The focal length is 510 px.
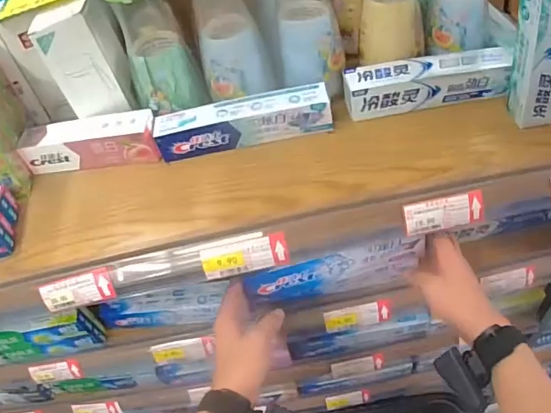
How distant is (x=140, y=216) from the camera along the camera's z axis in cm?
58.9

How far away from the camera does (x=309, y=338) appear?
0.787 metres

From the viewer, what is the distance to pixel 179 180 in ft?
2.013

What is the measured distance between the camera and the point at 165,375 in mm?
850

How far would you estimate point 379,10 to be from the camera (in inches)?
23.17

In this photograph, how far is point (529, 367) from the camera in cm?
44.0

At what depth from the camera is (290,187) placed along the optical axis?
58.3 cm

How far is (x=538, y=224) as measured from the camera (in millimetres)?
717

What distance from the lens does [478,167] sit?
1.804 ft

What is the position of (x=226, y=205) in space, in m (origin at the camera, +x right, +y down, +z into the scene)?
(-0.056, -0.002, 0.583)

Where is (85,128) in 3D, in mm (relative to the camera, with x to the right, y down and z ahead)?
(-244, -106, 625)

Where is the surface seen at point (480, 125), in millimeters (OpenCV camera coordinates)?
(255, -106, 597)

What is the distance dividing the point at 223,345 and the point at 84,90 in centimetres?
35.8
